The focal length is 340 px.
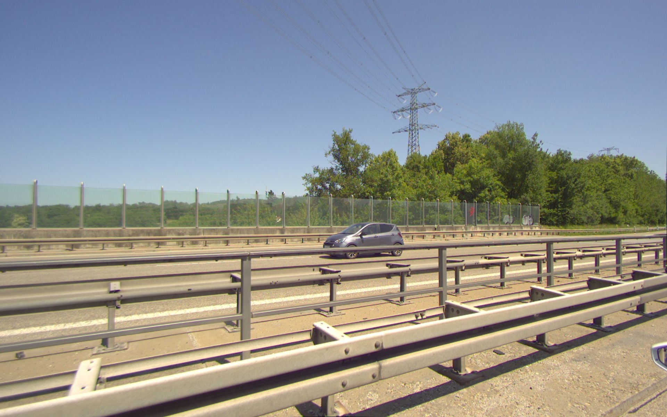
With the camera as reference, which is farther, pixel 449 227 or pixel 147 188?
pixel 449 227

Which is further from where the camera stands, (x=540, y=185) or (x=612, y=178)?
(x=612, y=178)

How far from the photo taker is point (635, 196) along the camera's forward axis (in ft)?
262

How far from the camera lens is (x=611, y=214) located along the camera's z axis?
216ft

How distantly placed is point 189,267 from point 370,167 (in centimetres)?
5173

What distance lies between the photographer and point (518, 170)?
43550 mm

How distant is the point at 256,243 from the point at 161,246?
216 inches

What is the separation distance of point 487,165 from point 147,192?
1556 inches

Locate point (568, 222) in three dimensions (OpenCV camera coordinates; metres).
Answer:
(35.57, 1.64, 52.38)

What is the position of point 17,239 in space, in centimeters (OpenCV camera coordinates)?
(-1554, 133, 1669)

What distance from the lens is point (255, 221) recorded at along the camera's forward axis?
2406 centimetres

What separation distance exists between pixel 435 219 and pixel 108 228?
26.6m

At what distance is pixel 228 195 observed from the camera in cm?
2313

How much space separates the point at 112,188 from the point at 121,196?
0.62 metres

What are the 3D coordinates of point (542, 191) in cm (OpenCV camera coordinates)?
(2775, -250, 4606)

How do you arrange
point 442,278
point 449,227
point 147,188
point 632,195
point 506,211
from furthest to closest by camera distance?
point 632,195 → point 506,211 → point 449,227 → point 147,188 → point 442,278

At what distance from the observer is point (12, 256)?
15201mm

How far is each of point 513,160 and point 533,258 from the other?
40.5 metres

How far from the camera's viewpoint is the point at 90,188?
1924cm

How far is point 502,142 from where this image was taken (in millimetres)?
45407

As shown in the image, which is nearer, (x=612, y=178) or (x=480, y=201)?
(x=480, y=201)

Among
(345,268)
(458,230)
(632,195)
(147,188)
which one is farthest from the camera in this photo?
(632,195)

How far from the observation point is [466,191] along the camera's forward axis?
136 feet
